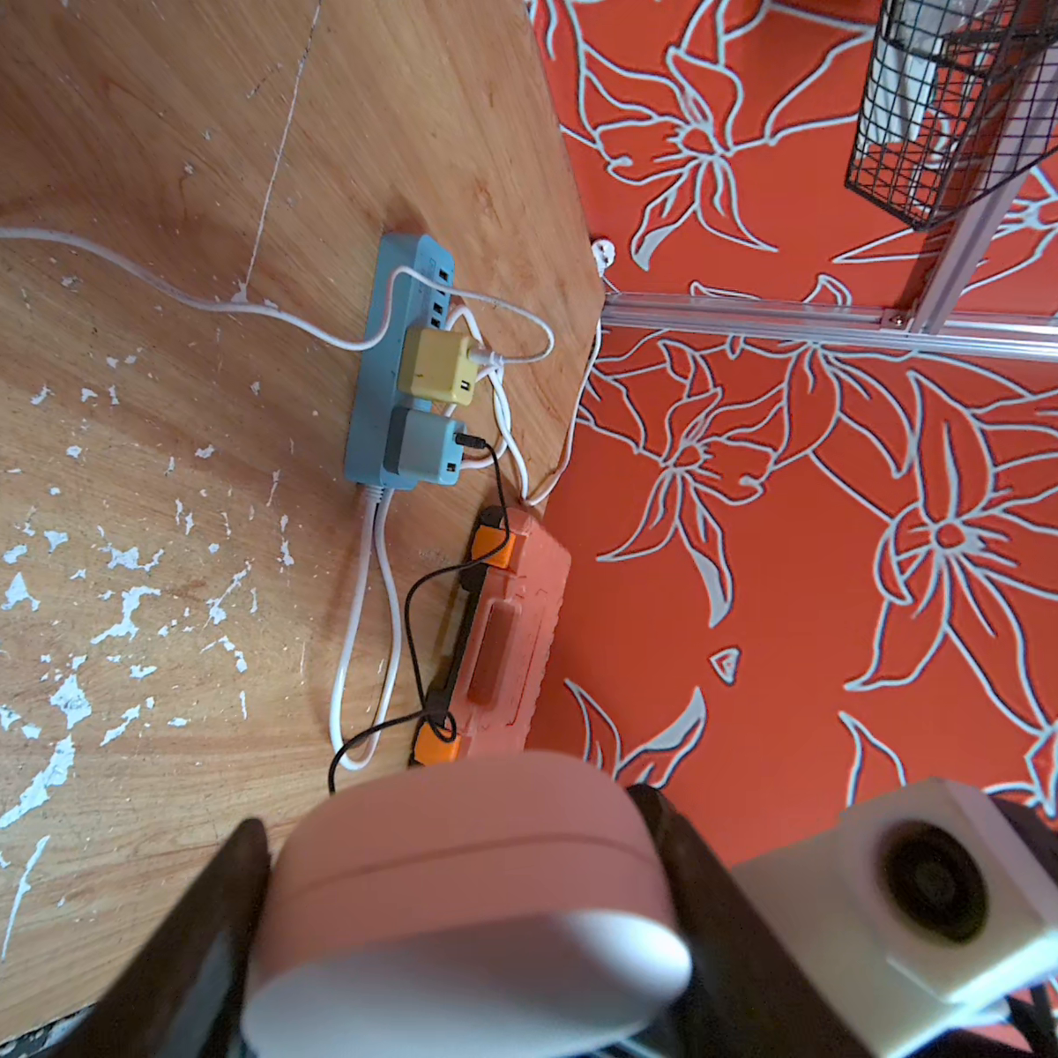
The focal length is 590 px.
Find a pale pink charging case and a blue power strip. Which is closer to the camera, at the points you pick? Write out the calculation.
Pale pink charging case: pixel (470, 905), depth ≈ 6.5 cm
Blue power strip: pixel (411, 251), depth ≈ 38.6 cm
Comparison: 6.5 < 38.6
Closer: pale pink charging case
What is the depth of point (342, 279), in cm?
37.0
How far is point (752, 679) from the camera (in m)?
0.72
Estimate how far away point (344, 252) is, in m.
0.37
